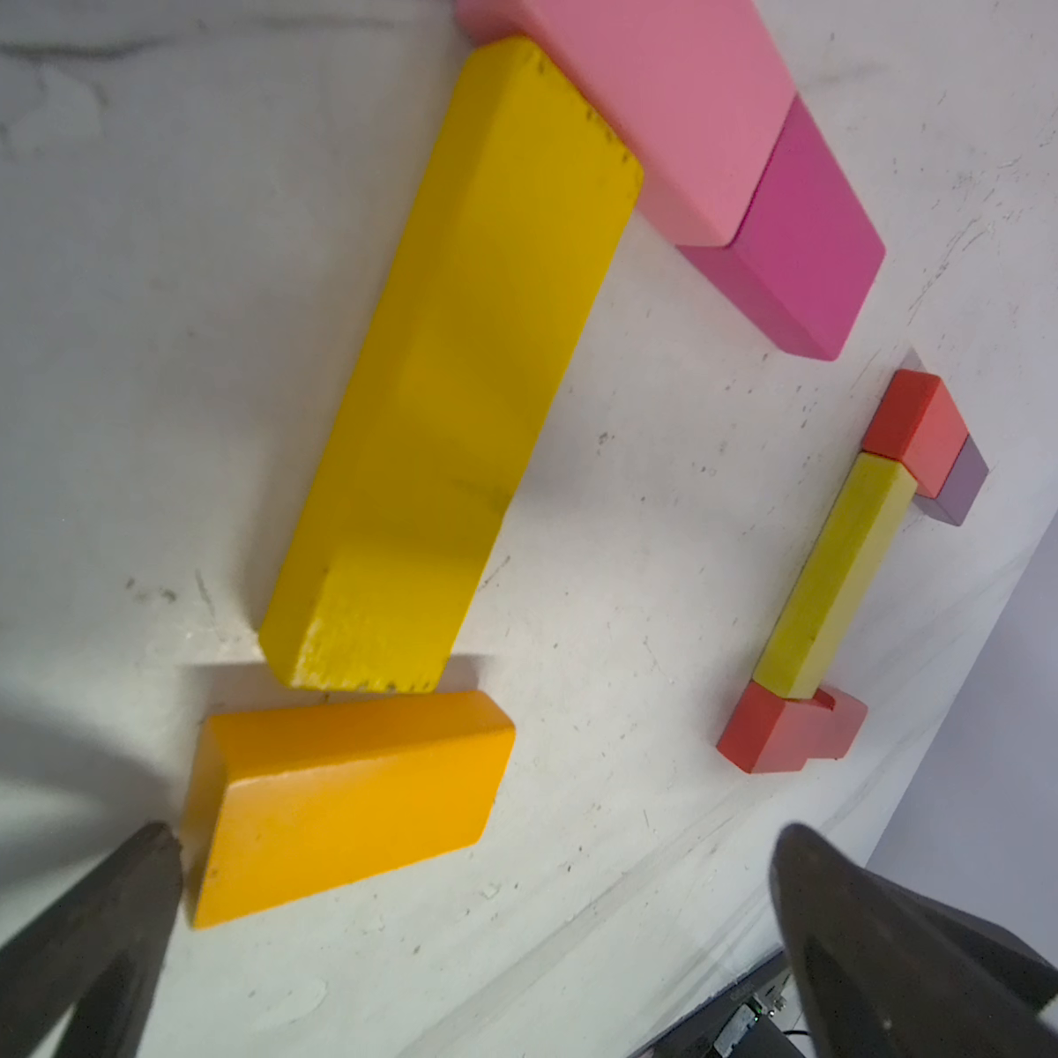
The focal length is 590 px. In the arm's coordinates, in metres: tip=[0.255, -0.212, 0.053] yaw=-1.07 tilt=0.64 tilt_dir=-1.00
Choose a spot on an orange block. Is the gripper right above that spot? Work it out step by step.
Orange block: at (354, 806)
Where the gripper would land: (414, 770)
Gap right in the picture: about -0.012 m
Gap up in the picture: about -0.001 m
Picture right, in the arm's axes = (cos(yaw), sin(yaw)) = (cos(-1.07), sin(-1.07)) = (0.480, -0.877)
Picture up, in the arm's axes = (-sin(yaw), cos(yaw)) = (0.877, 0.480)
Move = gap right * picture right + gap up * picture up = -0.012 * (0.480, -0.877) + (-0.001) * (0.877, 0.480) = (-0.007, 0.010) m
New position = tip + move = (0.255, -0.212) + (-0.007, 0.010) = (0.248, -0.202) m
Length of the move = sqrt((-0.007)^2 + 0.010^2) = 0.012 m
Lined up (within 0.02 m)? 0.012 < 0.02, so yes
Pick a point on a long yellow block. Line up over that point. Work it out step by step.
Long yellow block: at (455, 368)
Where the gripper would land: (414, 770)
Gap right in the picture: about 0.010 m
Gap up in the picture: about 0.069 m
Picture right, in the arm's axes = (cos(yaw), sin(yaw)) = (cos(-1.07), sin(-1.07)) = (0.480, -0.877)
Picture up, in the arm's axes = (-sin(yaw), cos(yaw)) = (0.877, 0.480)
Move = gap right * picture right + gap up * picture up = 0.010 * (0.480, -0.877) + 0.069 * (0.877, 0.480) = (0.065, 0.024) m
New position = tip + move = (0.255, -0.212) + (0.065, 0.024) = (0.320, -0.188) m
Length of the move = sqrt(0.065^2 + 0.024^2) = 0.069 m
Lined up before the move (within 0.02 m)? 0.069 >= 0.02, so no
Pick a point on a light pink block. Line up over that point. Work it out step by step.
Light pink block: at (658, 109)
Where the gripper would land: (414, 770)
Gap right in the picture: about 0.047 m
Gap up in the picture: about 0.101 m
Picture right, in the arm's axes = (cos(yaw), sin(yaw)) = (cos(-1.07), sin(-1.07)) = (0.480, -0.877)
Picture up, in the arm's axes = (-sin(yaw), cos(yaw)) = (0.877, 0.480)
Move = gap right * picture right + gap up * picture up = 0.047 * (0.480, -0.877) + 0.101 * (0.877, 0.480) = (0.111, 0.007) m
New position = tip + move = (0.255, -0.212) + (0.111, 0.007) = (0.366, -0.205) m
Length of the move = sqrt(0.111^2 + 0.007^2) = 0.111 m
Lined up before the move (within 0.02 m)? 0.111 >= 0.02, so no
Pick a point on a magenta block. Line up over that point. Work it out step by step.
Magenta block: at (795, 246)
Where the gripper would land: (414, 770)
Gap right in the picture: about 0.095 m
Gap up in the picture: about 0.082 m
Picture right, in the arm's axes = (cos(yaw), sin(yaw)) = (cos(-1.07), sin(-1.07)) = (0.480, -0.877)
Picture up, in the arm's axes = (-sin(yaw), cos(yaw)) = (0.877, 0.480)
Move = gap right * picture right + gap up * picture up = 0.095 * (0.480, -0.877) + 0.082 * (0.877, 0.480) = (0.118, -0.044) m
New position = tip + move = (0.255, -0.212) + (0.118, -0.044) = (0.373, -0.256) m
Length of the move = sqrt(0.118^2 + (-0.044)^2) = 0.126 m
Lined up before the move (within 0.02 m)? 0.126 >= 0.02, so no
